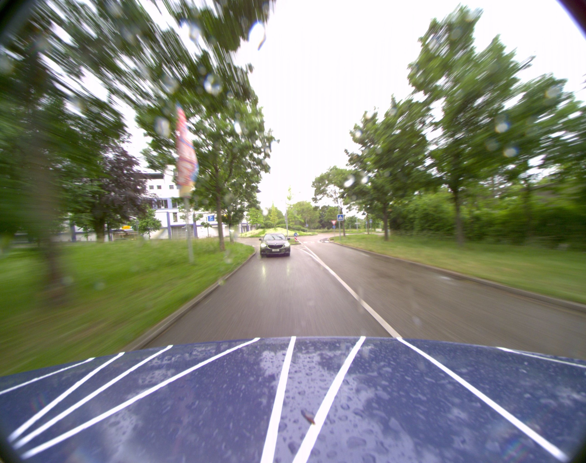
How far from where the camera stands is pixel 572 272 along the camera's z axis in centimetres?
540

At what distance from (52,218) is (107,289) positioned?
249cm

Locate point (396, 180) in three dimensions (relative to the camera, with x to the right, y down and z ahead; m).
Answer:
(5.87, -3.02, 11.76)

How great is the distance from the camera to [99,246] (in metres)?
9.40

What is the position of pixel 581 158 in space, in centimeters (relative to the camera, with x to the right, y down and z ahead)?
(1346, -354, 964)

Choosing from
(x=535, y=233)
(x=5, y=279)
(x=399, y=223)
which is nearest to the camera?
(x=5, y=279)

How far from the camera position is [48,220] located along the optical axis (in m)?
3.32

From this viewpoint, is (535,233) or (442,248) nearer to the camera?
(442,248)

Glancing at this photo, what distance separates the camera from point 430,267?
24.5 ft

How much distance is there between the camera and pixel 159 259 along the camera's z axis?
823cm

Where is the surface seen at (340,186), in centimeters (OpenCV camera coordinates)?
(409, -416, 1809)

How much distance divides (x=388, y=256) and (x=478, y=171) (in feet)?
24.7

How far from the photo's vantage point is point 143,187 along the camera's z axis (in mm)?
25163

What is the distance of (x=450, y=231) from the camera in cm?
1892

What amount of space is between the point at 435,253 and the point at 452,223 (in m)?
11.9

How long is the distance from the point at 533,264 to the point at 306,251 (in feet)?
38.7

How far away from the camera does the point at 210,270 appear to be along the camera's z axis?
27.0 feet

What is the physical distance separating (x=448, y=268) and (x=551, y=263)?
115 inches

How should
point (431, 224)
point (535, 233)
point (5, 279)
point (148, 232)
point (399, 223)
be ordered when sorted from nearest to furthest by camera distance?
1. point (5, 279)
2. point (535, 233)
3. point (431, 224)
4. point (399, 223)
5. point (148, 232)

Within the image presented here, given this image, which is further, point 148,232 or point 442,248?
point 148,232

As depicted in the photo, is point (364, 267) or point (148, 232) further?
point (148, 232)

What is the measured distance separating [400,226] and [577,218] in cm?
1772

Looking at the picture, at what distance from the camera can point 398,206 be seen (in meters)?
30.1
